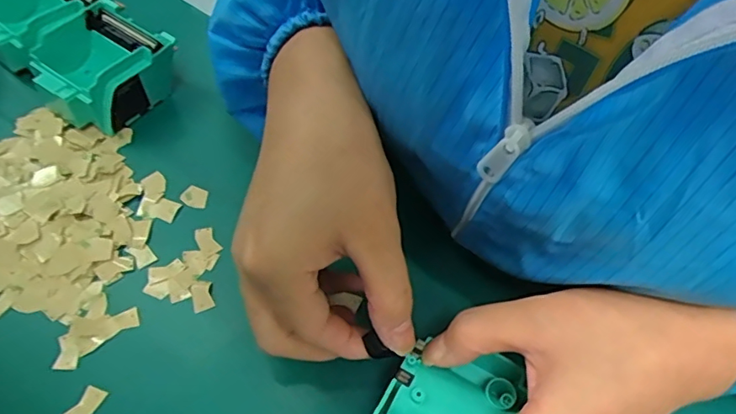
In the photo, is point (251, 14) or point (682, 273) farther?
point (251, 14)

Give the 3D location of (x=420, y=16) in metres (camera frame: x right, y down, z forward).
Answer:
(0.021, -0.074, 0.201)

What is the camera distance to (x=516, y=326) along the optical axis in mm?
224

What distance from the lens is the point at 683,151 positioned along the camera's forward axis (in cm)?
17.5

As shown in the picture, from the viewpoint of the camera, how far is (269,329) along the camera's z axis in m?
0.248

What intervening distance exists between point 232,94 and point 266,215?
0.364ft

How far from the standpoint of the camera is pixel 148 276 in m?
0.310

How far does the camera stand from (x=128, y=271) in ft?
1.021

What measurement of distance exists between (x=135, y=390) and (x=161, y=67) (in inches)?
8.30

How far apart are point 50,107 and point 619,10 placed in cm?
35.6

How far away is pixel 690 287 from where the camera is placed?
199 mm

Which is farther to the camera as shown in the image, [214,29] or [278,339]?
[214,29]

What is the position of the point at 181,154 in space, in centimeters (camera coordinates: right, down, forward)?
(-12.6, -3.6, 35.9)

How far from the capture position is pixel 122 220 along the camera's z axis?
1.069ft

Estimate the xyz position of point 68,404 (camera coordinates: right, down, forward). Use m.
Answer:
(-0.152, 0.100, 0.272)

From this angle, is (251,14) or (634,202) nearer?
(634,202)

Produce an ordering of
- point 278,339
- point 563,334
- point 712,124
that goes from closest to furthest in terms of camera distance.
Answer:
point 712,124 < point 563,334 < point 278,339

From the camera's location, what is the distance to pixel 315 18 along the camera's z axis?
25.8cm

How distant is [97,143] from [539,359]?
12.09 inches

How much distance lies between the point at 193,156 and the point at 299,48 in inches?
5.38

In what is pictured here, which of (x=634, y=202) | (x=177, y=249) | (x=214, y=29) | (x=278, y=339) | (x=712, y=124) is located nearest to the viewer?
(x=712, y=124)

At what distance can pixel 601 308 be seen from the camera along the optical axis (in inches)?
8.59

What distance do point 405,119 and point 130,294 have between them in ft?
0.629
